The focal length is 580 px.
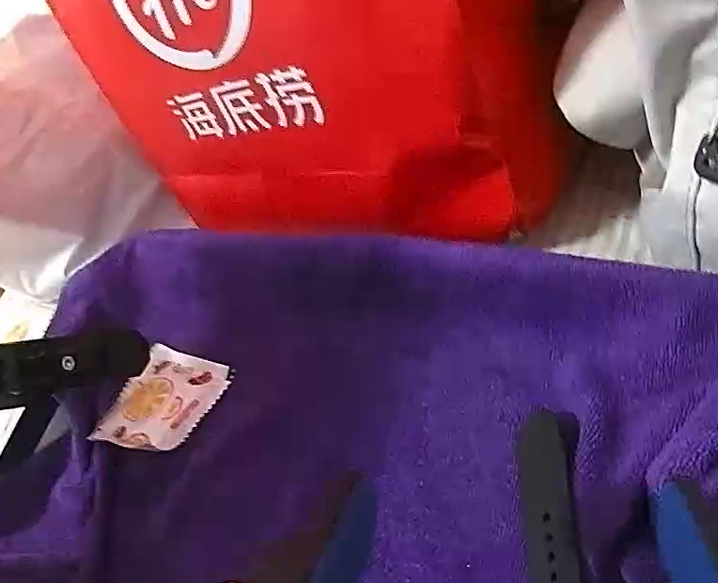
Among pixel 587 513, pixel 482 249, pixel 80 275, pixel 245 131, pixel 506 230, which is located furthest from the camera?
pixel 80 275

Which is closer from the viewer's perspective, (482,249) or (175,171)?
(482,249)

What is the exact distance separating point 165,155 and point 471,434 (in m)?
0.230

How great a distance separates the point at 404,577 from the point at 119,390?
0.593 feet

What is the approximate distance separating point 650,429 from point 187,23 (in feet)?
0.761

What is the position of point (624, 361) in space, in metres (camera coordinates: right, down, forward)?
(0.084, 0.022, 0.171)

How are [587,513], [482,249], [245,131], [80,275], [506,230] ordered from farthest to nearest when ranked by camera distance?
[80,275] → [245,131] → [506,230] → [482,249] → [587,513]

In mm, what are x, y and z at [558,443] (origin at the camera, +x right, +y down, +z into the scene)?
(61, 48, 169)

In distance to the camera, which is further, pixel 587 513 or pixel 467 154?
pixel 467 154

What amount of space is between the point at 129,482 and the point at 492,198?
0.666ft

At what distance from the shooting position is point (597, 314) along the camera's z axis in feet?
0.585

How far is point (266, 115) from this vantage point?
24.1cm

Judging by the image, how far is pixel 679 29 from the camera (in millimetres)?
145

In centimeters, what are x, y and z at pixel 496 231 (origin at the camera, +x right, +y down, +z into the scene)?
(5.6, -2.5, 23.5)

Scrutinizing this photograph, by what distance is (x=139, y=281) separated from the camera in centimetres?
31.8

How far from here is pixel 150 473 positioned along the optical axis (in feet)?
0.794

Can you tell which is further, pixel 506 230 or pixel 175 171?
pixel 175 171

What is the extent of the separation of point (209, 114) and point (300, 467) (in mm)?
161

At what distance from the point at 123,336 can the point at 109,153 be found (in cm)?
17.9

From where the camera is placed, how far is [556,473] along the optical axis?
6.42 inches

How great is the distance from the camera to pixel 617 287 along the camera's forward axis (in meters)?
0.172

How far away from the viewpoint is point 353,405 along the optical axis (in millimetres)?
222

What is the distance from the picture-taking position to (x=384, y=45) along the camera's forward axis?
0.612 feet
